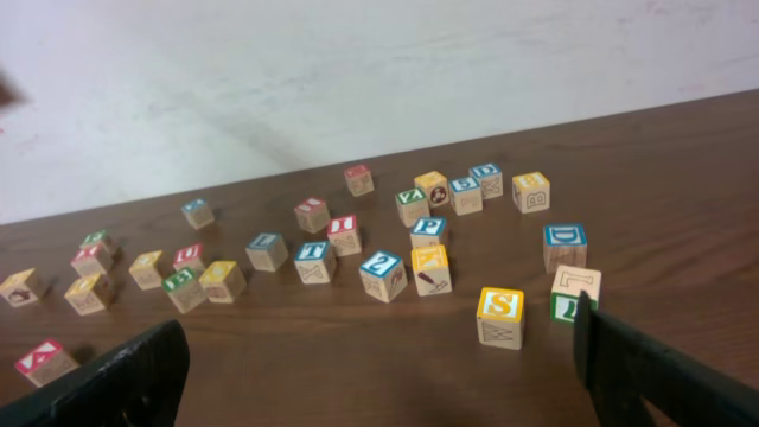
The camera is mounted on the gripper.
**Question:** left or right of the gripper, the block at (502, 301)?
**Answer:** right

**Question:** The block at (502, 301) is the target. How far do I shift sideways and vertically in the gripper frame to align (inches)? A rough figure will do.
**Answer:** right by 4in and down by 4in

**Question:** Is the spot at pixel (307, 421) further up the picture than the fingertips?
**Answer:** no

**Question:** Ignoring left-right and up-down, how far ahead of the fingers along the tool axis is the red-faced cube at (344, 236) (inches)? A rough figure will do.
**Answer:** 11in

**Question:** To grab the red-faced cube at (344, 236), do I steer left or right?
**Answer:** left

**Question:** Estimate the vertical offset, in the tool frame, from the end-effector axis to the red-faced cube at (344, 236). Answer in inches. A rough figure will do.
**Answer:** down by 5in

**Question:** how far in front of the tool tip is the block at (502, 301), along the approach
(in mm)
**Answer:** 151mm

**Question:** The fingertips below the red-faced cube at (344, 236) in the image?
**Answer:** yes

